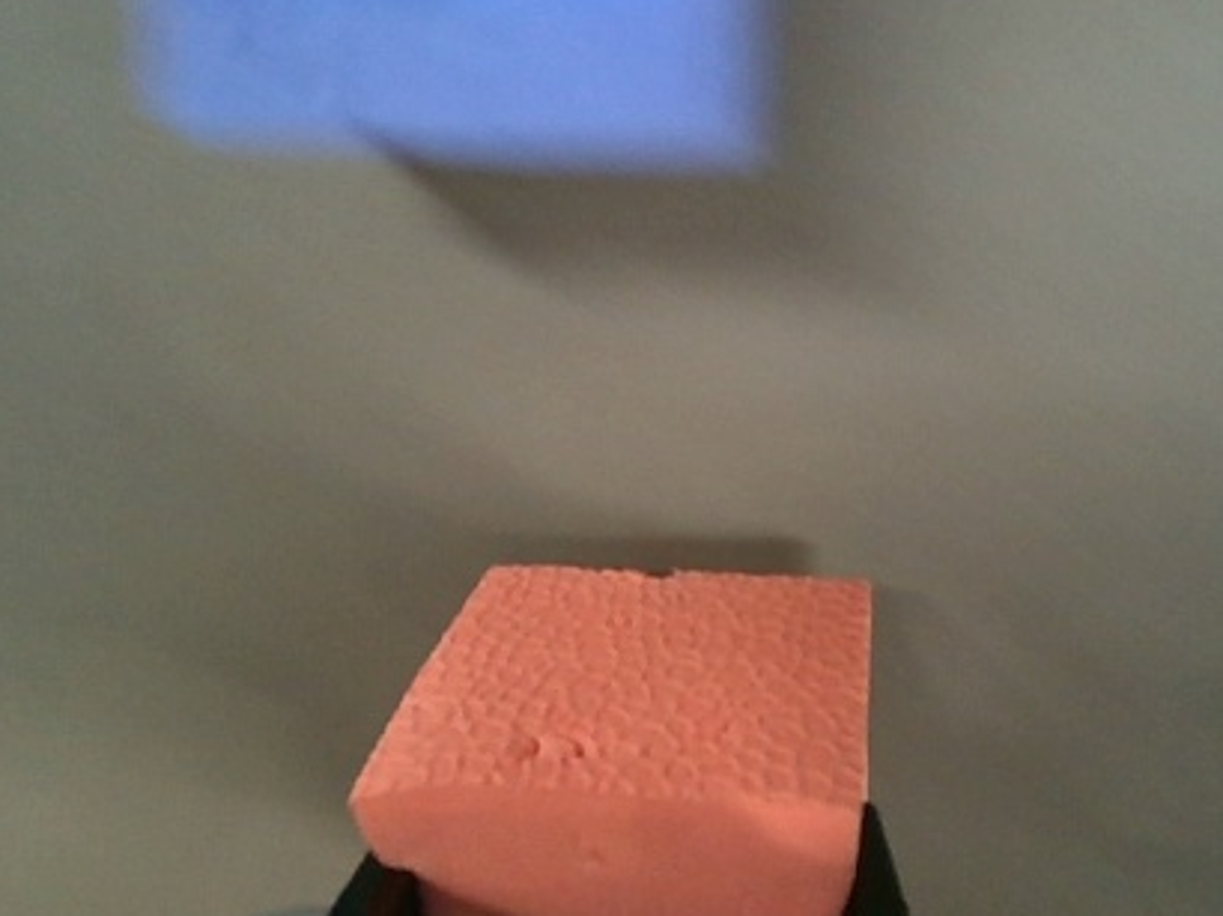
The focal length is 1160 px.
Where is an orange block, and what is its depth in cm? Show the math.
Pixel: (618, 774)
Edges: (390, 863), (850, 872)
Apparent size = √((850 - 390)² + (872 - 863)²) = 460 px
True size ≈ 5.4 cm
Depth = focal length · true size / apparent size = 1160 · 5.4 / 460 = 13.6 cm
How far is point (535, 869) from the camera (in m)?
0.129
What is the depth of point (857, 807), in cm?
12.5
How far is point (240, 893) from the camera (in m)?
0.221
